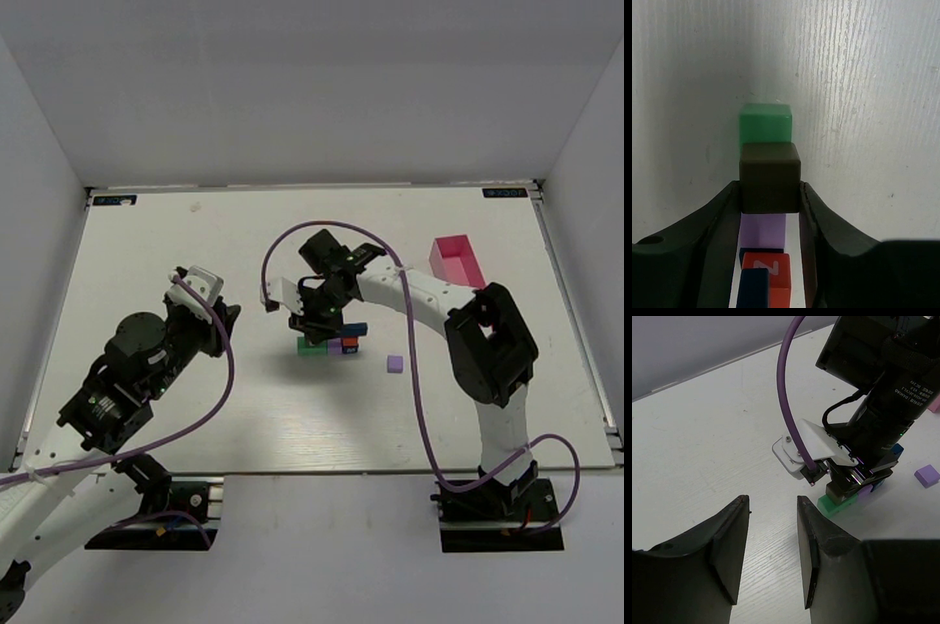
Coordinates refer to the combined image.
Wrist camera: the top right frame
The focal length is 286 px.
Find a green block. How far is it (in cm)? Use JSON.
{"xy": [765, 125], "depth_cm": 15.6}
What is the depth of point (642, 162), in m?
0.194
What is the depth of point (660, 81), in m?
0.176
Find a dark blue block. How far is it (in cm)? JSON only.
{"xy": [753, 298], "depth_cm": 13.2}
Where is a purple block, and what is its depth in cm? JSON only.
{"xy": [762, 231], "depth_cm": 18.1}
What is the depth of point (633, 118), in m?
0.183
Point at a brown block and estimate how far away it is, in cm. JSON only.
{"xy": [771, 176], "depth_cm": 14.0}
